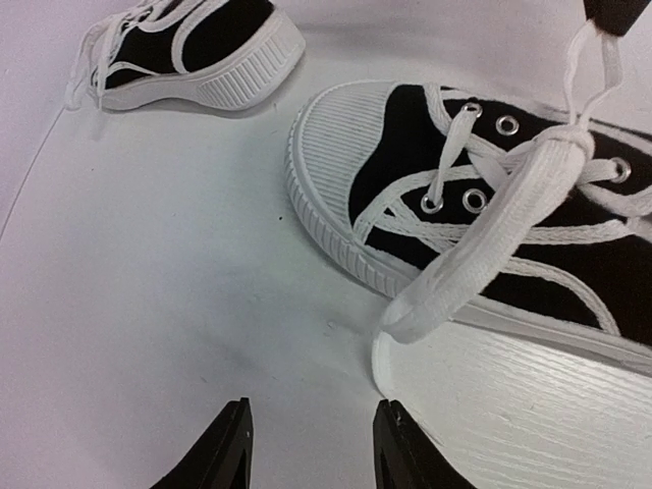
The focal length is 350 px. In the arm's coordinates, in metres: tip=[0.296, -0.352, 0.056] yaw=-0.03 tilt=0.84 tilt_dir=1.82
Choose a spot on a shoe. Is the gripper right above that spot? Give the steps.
Shoe: at (214, 53)
Going straight down, the gripper lands at: (357, 395)
Gap right in the image: about -0.062 m
Gap up in the image: about 0.175 m
Image right, in the arm's axes = (cos(yaw), sin(yaw)) = (cos(-0.03), sin(-0.03)) = (1.000, -0.030)
Image up, in the arm's axes = (-sin(yaw), cos(yaw)) = (0.030, 1.000)
Move = gap right * image right + gap up * image up = -0.062 * (1.000, -0.030) + 0.175 * (0.030, 1.000) = (-0.057, 0.177) m
Goal = tip + move = (0.296, -0.352) + (-0.057, 0.177) = (0.239, -0.175) m
Distance to move = sqrt((-0.057)^2 + 0.177^2) = 0.186 m
Lined up (within 0.02 m)? 0.186 >= 0.02, so no
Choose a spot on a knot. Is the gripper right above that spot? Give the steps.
Knot: at (568, 132)
Going straight down, the gripper lands at: (357, 395)
Gap right in the image: about 0.082 m
Gap up in the image: about 0.072 m
Image right, in the arm's axes = (cos(yaw), sin(yaw)) = (cos(-0.03), sin(-0.03)) = (1.000, -0.030)
Image up, in the arm's axes = (-sin(yaw), cos(yaw)) = (0.030, 1.000)
Move = gap right * image right + gap up * image up = 0.082 * (1.000, -0.030) + 0.072 * (0.030, 1.000) = (0.084, 0.070) m
Goal = tip + move = (0.296, -0.352) + (0.084, 0.070) = (0.380, -0.282) m
Distance to move = sqrt(0.084^2 + 0.070^2) = 0.109 m
Lined up (within 0.02 m)? 0.109 >= 0.02, so no
